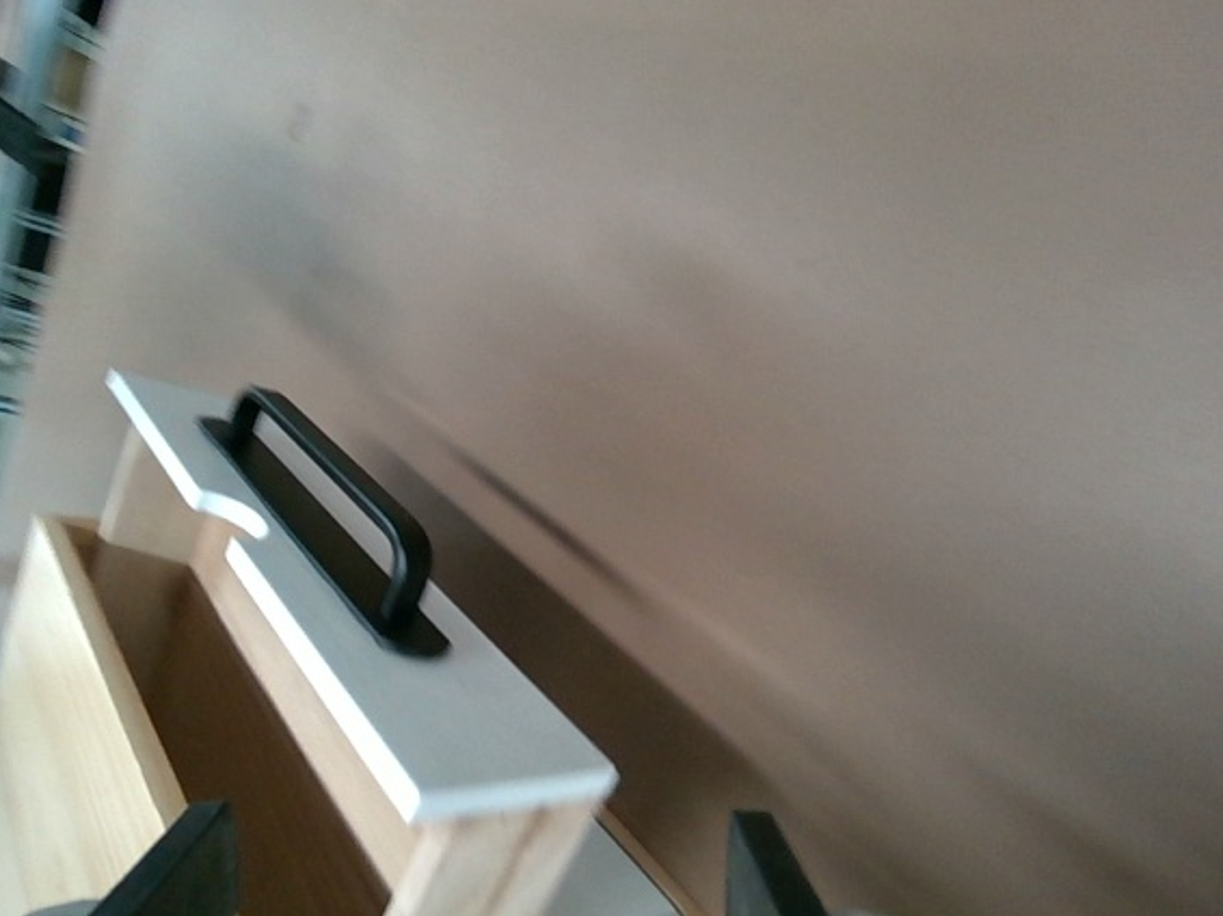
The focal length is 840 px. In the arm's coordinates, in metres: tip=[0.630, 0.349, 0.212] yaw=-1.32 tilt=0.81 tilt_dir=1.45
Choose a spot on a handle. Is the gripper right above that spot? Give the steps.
Handle: at (392, 614)
Going straight down, the gripper lands at: (906, 734)
Gap right in the image ≈ -0.106 m
Gap up in the image ≈ 0.047 m
Image right, in the arm's axes = (cos(yaw), sin(yaw)) = (cos(-1.32), sin(-1.32)) = (0.248, -0.969)
Image up, in the arm's axes = (-sin(yaw), cos(yaw)) = (0.969, 0.248)
Move = gap right × image right + gap up × image up = -0.106 × (0.248, -0.969) + 0.047 × (0.969, 0.248) = (0.019, 0.114) m
Goal = tip + move = (0.630, 0.349) + (0.019, 0.114) = (0.649, 0.463) m
Length of the move = √(0.019² + 0.114²) = 0.116 m
Lined up (within 0.02 m)? 0.116 ≥ 0.02, so no
